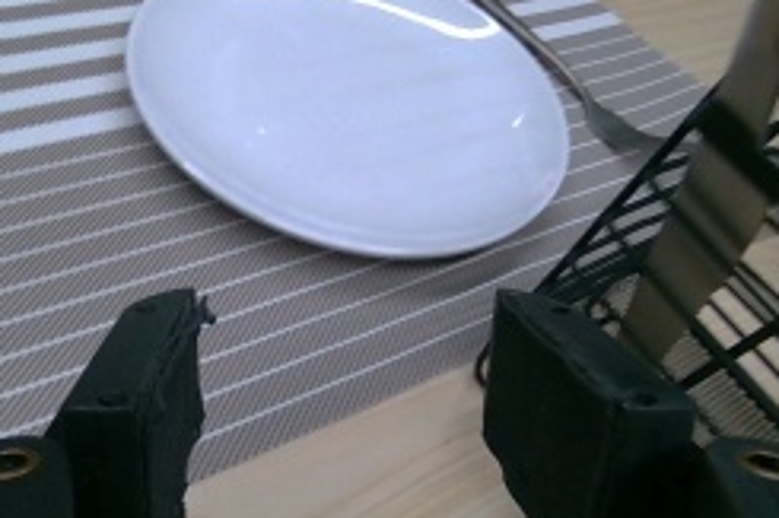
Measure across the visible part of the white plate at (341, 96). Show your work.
True span ≈ 19.7 cm
Edge pixels: (137, 13), (552, 191)
Span in pixels = √((552 - 137)² + (191 - 13)²) = 452 px
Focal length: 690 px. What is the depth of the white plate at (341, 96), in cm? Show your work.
Depth = focal length · true span / span in pixels = 690 · 19.7 / 452 = 30.1 cm
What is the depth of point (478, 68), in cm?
34.4
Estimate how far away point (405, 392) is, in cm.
24.5
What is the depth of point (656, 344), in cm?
19.5
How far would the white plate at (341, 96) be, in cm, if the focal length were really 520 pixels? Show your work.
Depth = focal length · true span / span in pixels = 520 · 19.7 / 452 = 22.7 cm
